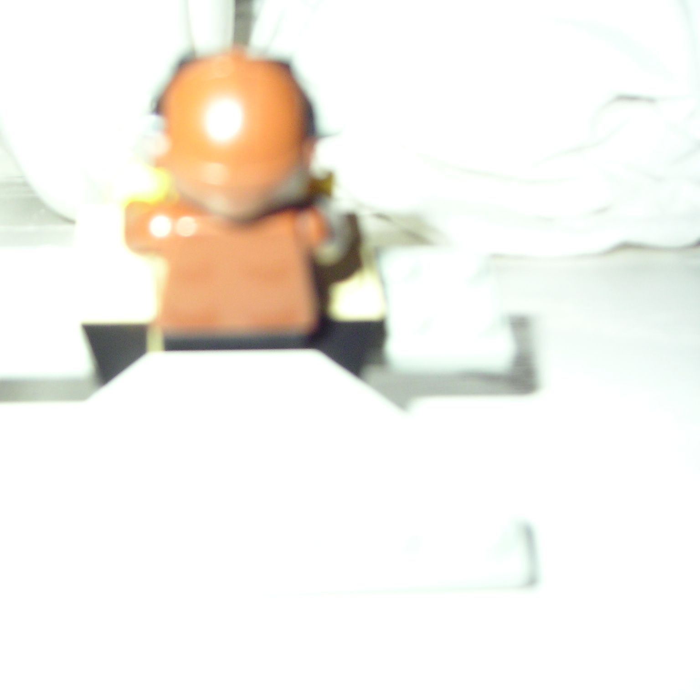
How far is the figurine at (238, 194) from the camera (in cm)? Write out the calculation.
Opposite edges: (228, 52), (230, 337)
Real size: about 2.8 cm
Size in the image = sqrt((230 - 228)^2 + (337 - 52)^2) = 285 px
Focal length: about 970 px
Distance = focal length * real size / size in the image = 970 * 2.8 / 285 = 9.5 cm
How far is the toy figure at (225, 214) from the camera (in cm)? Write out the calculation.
Opposite edges: (227, 51), (225, 338)
Real size: about 2.8 cm
Size in the image = sqrt((227 - 225)^2 + (338 - 51)^2) = 287 px
Distance = focal length * real size / size in the image = 970 * 2.8 / 287 = 9.5 cm
